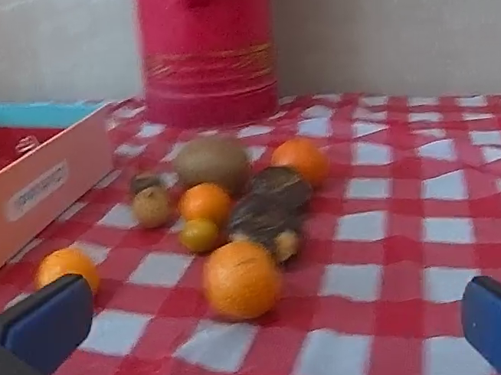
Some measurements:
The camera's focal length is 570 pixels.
Question: Suppose the smaller orange at x=303, y=156 and the kiwi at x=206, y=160 switched positions. On which side of the smaller orange at x=303, y=156 would the kiwi then be, right or left?
Answer: Right.

Question: A gripper starting at the camera moves straight at a fixed speed. Which of the round orange citrus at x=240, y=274 or the smaller orange at x=303, y=156 takes more time to reach?
Answer: The smaller orange.

Question: If they were matching objects, which would take up more pixels in this wrist-camera shot, the smaller orange at x=303, y=156 or the round orange citrus?
Answer: The round orange citrus.

Question: Suppose the robot is aiming for the smaller orange at x=303, y=156 but is positioned above the kiwi by mistake. To fix this, should it move right or left?
Answer: Right.

